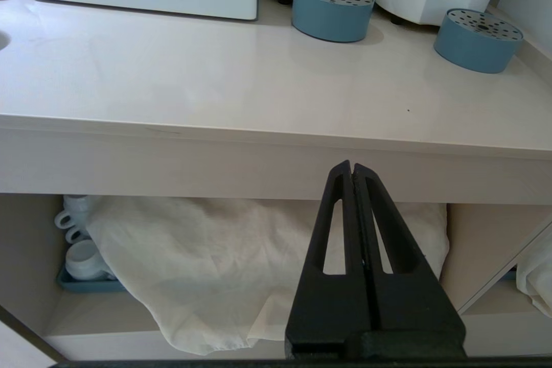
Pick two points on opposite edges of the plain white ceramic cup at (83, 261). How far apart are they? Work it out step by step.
True span ≈ 7.9 cm
Edges: (73, 245), (95, 280)
Span in pixels = √((95 − 73)² + (280 − 245)²) = 41 px
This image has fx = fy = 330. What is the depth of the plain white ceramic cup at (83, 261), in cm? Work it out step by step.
Distance = focal length × true span ÷ span in pixels = 330 × 7.9 ÷ 41 = 63.6 cm
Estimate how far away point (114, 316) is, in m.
0.633
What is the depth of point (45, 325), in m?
0.596
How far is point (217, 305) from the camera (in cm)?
67.0
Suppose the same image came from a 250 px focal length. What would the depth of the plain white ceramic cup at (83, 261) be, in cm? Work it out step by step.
Distance = focal length × true span ÷ span in pixels = 250 × 7.9 ÷ 41 = 48.2 cm
